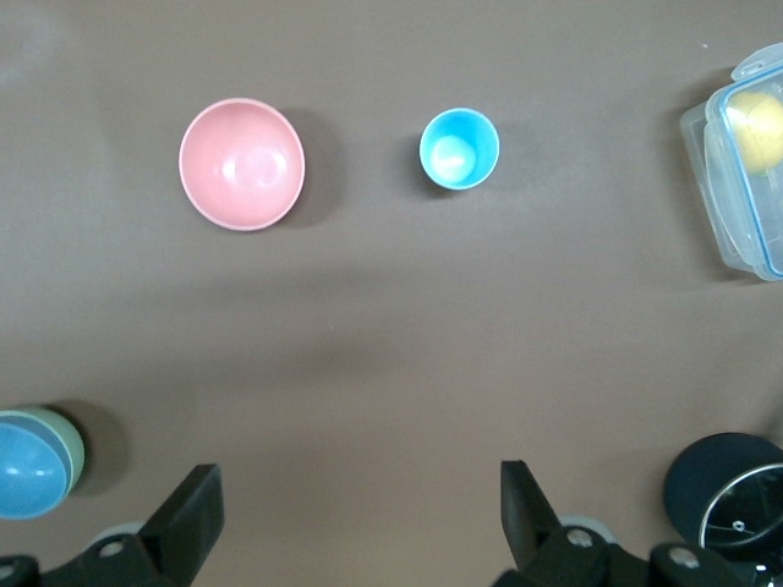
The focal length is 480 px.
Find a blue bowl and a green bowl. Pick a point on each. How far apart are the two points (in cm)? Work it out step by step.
Blue bowl: at (25, 471), depth ≈ 57.6 cm
Green bowl: at (76, 445), depth ≈ 58.5 cm
Difference across the image ≈ 6.3 cm
Depth difference = 58.5 - 57.6 = 0.9 cm
Total distance = √(difference across the image² + depth difference²) = √(6.3² + 0.9²) = 6.4 cm
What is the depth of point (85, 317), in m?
0.587
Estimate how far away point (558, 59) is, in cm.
51.4
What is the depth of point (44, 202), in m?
0.565
